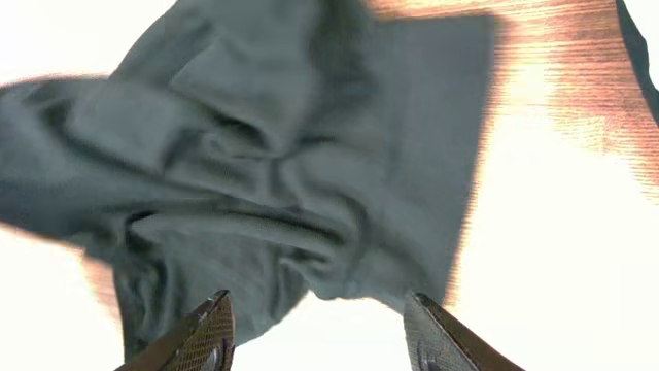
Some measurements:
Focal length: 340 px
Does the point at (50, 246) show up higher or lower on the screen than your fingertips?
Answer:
Higher
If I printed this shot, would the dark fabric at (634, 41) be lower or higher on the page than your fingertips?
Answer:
Higher
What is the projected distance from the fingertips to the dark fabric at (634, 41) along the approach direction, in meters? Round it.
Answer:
About 0.12 meters
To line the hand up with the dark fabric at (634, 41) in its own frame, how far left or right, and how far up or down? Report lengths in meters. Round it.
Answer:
Right by 0.16 meters, up by 0.07 meters
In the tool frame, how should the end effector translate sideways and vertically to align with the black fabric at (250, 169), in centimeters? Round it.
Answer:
Left by 7 centimeters, down by 4 centimeters
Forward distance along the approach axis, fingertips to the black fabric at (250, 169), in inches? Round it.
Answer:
About 8 inches
